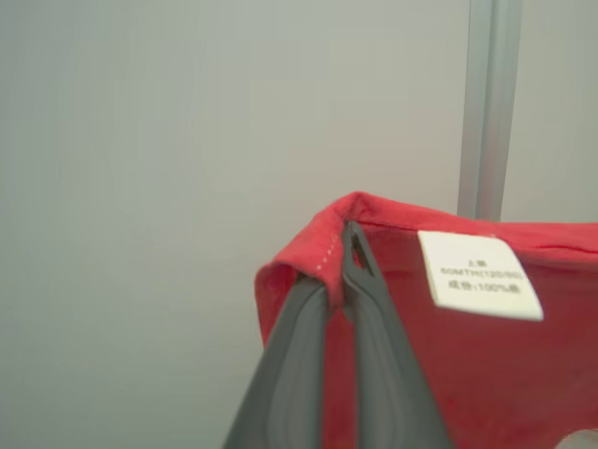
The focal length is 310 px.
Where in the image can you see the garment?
(553,349)

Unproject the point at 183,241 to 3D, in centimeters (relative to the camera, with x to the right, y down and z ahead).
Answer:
(-10.8, 1.6, 29.9)

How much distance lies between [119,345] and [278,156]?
9.92 inches

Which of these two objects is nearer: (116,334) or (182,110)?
(182,110)

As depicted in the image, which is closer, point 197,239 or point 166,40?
point 166,40

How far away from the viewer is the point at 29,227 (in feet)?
0.85

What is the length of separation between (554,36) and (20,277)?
0.56m

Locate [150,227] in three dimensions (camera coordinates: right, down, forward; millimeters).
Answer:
(-132, 2, 283)

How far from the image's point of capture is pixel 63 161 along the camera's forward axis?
24.6 cm

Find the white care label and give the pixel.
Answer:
(478,275)

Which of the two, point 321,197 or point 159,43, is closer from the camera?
point 159,43

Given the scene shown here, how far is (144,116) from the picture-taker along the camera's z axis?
245mm

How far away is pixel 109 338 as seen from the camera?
12.57 inches

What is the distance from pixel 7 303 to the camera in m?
0.28

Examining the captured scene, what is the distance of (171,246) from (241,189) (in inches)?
3.33

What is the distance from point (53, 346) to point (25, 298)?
0.192 feet

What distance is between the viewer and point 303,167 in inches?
11.54

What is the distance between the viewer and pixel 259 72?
0.831 feet

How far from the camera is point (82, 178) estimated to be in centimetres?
25.4
